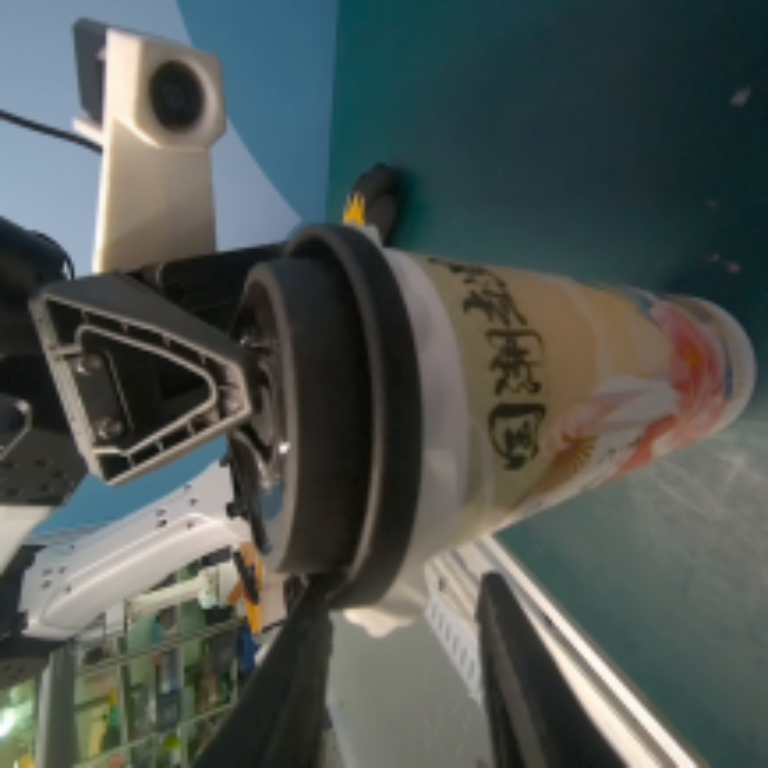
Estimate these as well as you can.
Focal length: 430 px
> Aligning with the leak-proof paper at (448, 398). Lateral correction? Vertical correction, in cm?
1.1cm to the right / 4.4cm up
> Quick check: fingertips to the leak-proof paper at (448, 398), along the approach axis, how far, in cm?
1.4cm
